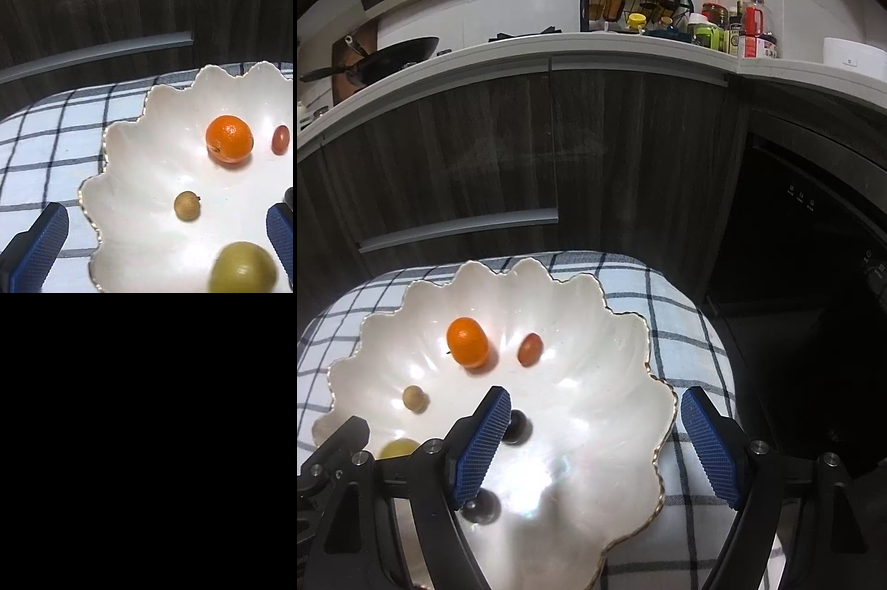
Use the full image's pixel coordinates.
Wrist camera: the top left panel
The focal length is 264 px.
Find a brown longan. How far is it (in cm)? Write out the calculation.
Pixel: (186, 205)
Edges: (174, 206), (200, 206)
Size in the image = 200 − 174 = 26 px
Physical size ≈ 2.2 cm
Distance = focal length × physical size / size in the image = 264 × 2.2 / 26 = 22.3 cm
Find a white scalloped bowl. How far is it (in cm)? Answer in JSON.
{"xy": [260, 75], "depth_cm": 26.9}
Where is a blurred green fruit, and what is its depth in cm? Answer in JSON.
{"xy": [242, 275], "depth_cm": 14.0}
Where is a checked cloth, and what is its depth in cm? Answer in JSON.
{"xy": [20, 149], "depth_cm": 29.7}
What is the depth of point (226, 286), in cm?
14.1
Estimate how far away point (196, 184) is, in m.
0.245
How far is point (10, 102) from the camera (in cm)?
64.1
